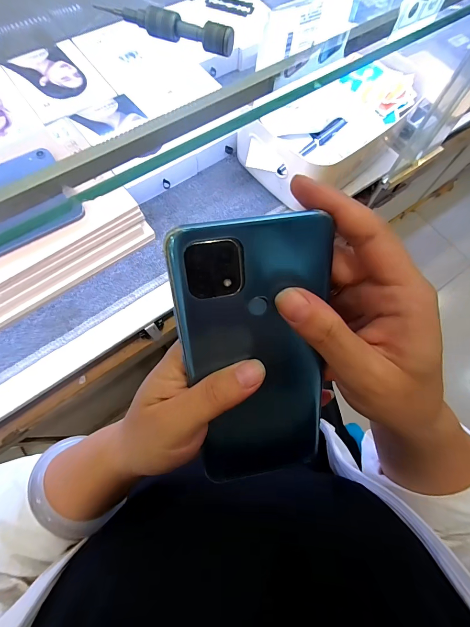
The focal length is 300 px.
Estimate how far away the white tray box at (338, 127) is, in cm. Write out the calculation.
Edges: (240, 162), (414, 76)
Actual size across the view ≈ 33.6 cm
Apparent size = √((414 - 240)² + (162 - 76)²) = 194 px
Depth = focal length × actual size / apparent size = 300 × 33.6 / 194 = 52.0 cm
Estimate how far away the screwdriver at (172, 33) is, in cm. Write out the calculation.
Edges: (93, 5), (233, 43)
Actual size across the view ≈ 10.8 cm
Apparent size = √((233 - 93)² + (43 - 5)²) = 145 px
Depth = focal length × actual size / apparent size = 300 × 10.8 / 145 = 22.3 cm
